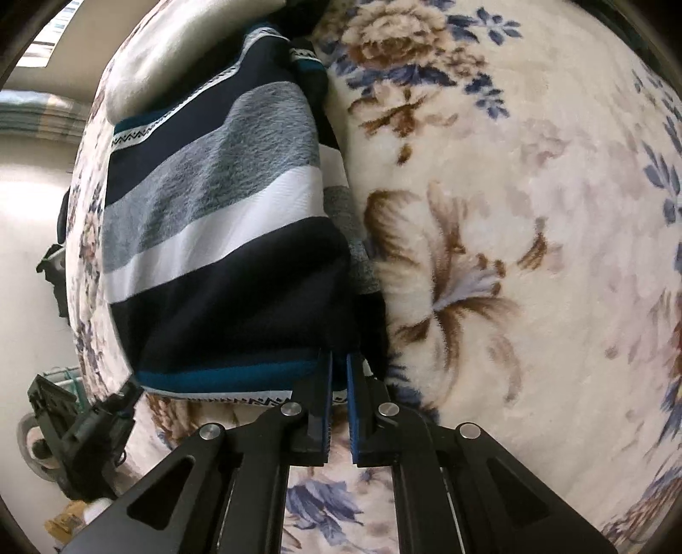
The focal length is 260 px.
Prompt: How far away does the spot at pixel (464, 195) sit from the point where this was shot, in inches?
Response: 5.2 in.

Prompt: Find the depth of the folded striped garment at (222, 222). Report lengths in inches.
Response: Depth: 5.7 in.

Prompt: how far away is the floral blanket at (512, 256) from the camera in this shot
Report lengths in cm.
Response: The floral blanket at (512, 256) sits about 12.2 cm away.

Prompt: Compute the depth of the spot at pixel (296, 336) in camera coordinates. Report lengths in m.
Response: Around 0.135 m.

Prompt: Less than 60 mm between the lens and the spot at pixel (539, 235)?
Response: no

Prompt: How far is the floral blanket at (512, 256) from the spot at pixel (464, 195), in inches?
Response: Looks like 1.7 in.

